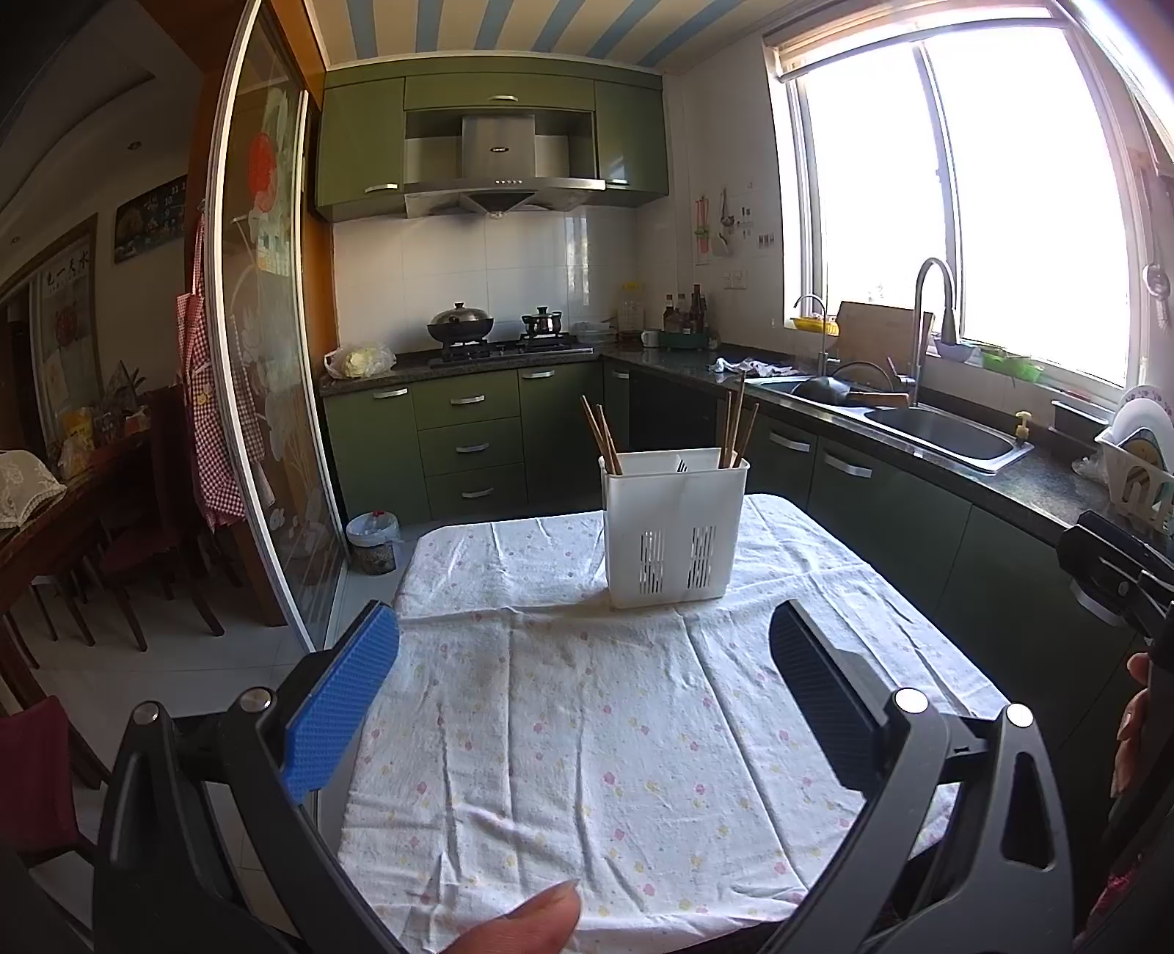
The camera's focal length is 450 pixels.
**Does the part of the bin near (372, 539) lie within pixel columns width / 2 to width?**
no

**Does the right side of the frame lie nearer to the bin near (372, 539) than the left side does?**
no

